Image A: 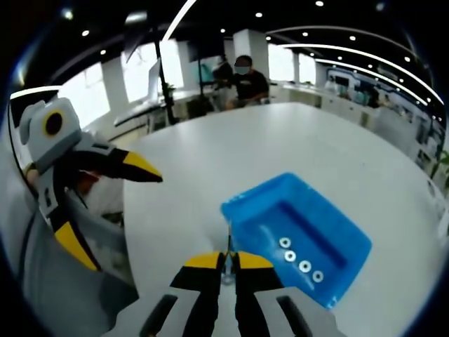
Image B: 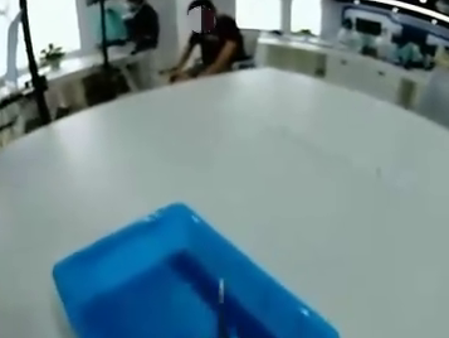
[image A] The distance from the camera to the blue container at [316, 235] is 0.175 metres.
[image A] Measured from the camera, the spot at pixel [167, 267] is 0.163 metres away.
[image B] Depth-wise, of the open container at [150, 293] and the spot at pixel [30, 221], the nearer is the open container at [150, 293].
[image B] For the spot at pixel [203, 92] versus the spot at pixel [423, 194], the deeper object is the spot at pixel [203, 92].
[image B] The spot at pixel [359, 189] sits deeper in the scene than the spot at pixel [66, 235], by 0.079 metres.
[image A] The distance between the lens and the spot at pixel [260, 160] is 0.343 metres.
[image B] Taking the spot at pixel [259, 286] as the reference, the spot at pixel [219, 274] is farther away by 0.036 metres.
